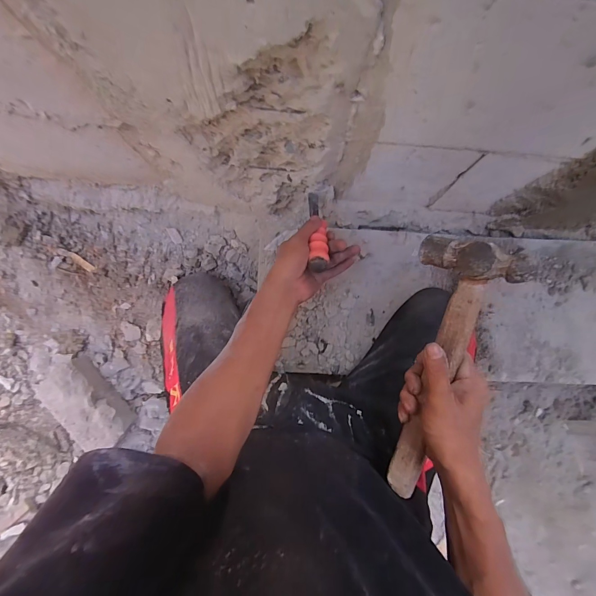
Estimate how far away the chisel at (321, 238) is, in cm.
50.5
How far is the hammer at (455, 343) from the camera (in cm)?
34.9
